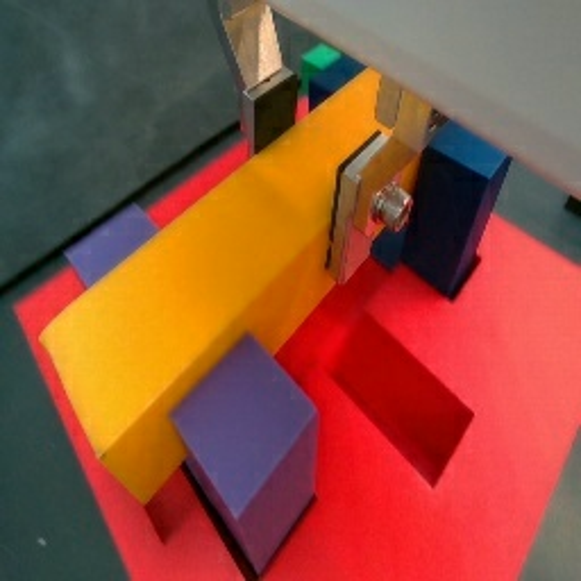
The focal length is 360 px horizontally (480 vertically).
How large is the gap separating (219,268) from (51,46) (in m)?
0.284

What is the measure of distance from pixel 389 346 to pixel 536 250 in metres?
0.098

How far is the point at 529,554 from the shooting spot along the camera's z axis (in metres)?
0.171

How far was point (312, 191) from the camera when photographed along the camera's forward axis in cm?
12.8

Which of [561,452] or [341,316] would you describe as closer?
[561,452]

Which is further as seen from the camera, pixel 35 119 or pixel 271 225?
pixel 35 119

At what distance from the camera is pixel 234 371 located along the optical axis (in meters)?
0.104

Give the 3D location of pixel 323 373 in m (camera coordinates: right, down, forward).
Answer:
(0.018, 0.028, 0.166)

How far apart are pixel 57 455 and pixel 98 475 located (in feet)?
0.276

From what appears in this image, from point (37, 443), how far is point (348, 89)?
9.06 inches

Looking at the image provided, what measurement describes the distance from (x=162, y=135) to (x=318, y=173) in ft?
0.807

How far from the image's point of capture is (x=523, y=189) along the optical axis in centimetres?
30.5

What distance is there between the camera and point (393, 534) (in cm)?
13.2

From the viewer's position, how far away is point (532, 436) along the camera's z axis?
5.77 inches

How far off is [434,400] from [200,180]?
17.5 centimetres

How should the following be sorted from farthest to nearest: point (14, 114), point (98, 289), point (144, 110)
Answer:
point (144, 110), point (14, 114), point (98, 289)

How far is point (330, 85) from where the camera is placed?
0.185 meters

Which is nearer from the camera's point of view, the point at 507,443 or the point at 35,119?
the point at 507,443

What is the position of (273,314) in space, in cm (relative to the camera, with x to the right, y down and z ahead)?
(-0.3, 0.5, 12.0)

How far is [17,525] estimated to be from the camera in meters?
0.189

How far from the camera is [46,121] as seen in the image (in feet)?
0.930

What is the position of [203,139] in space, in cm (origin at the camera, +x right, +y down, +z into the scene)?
(-7.9, -11.4, 35.0)

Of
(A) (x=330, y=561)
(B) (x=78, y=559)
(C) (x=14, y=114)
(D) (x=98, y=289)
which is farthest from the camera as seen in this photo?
(C) (x=14, y=114)
